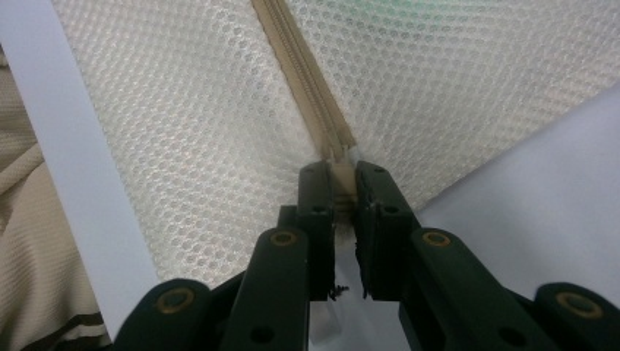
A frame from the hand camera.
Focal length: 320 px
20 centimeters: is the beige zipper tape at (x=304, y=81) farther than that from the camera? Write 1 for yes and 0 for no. 0
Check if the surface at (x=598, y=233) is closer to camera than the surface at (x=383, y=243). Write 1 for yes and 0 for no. 0
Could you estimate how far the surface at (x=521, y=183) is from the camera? 12.7 centimeters.
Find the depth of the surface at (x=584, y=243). 12.4 centimeters.
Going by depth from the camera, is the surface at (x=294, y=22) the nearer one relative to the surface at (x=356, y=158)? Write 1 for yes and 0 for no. 0
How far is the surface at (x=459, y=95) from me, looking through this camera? 12.9 centimeters.
